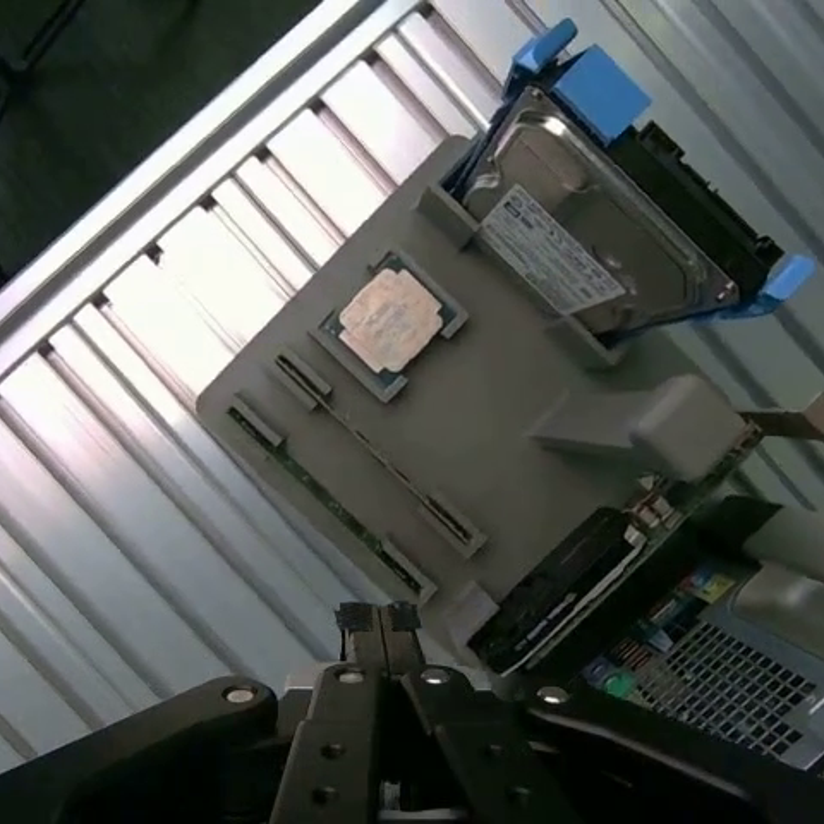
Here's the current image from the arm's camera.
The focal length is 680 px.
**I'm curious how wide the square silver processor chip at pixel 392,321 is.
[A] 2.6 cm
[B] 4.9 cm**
B

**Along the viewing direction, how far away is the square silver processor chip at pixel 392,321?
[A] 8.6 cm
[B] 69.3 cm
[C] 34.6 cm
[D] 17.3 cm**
C

